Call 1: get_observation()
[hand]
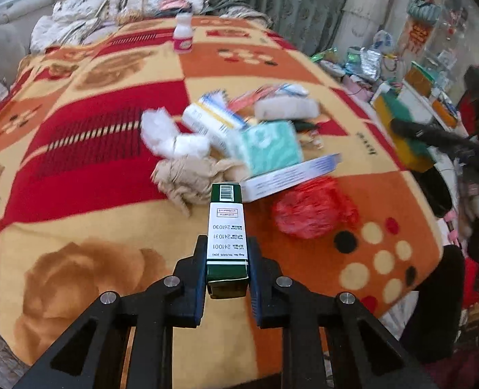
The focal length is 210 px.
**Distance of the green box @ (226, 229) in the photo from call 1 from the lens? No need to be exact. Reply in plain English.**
It's 11 centimeters away.

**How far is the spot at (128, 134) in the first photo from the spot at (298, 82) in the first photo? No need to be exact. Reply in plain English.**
Close to 30 centimeters.

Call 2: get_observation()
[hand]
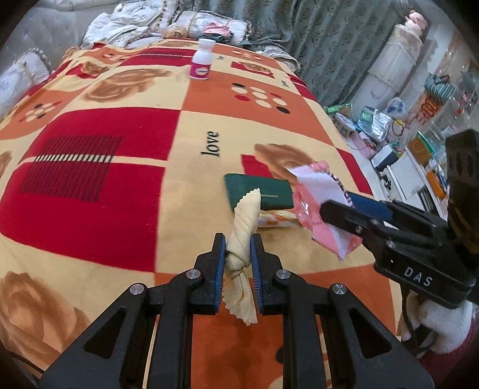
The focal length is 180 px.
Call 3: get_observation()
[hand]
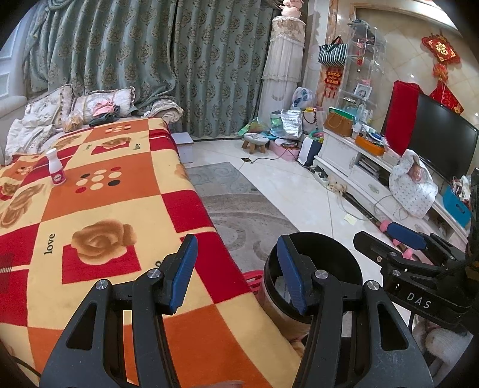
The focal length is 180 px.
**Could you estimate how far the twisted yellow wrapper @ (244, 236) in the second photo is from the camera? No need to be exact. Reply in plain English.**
Depth: 11 centimeters.

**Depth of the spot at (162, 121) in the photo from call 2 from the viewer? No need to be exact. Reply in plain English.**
The depth is 21 centimeters.

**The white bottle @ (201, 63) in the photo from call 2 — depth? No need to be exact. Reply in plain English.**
I'd say 28 centimeters.

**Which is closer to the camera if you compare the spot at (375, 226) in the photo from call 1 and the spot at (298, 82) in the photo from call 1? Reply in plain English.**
The spot at (375, 226) in the photo from call 1 is closer to the camera.

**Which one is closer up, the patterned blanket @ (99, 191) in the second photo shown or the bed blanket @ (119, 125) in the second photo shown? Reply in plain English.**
The nearer one is the patterned blanket.

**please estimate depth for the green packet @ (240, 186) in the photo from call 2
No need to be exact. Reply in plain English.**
It's 18 centimeters away.

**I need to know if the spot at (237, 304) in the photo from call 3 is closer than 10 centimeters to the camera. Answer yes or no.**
no

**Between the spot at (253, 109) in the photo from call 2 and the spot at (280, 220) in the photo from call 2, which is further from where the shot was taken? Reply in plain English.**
Probably the spot at (253, 109) in the photo from call 2.

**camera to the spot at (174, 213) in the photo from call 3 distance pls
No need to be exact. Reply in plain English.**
29 centimeters or so.

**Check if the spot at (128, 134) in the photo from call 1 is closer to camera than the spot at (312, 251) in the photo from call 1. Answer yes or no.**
no

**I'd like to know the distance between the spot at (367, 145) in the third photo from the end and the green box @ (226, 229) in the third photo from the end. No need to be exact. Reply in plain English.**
Somewhere around 27 centimeters.

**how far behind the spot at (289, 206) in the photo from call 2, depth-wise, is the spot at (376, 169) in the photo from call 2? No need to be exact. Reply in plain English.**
The spot at (376, 169) in the photo from call 2 is farther by 108 centimeters.

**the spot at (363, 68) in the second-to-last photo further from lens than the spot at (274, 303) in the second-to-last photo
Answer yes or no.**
yes

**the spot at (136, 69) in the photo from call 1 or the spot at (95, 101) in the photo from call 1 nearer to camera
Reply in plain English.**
The nearer one is the spot at (95, 101) in the photo from call 1.

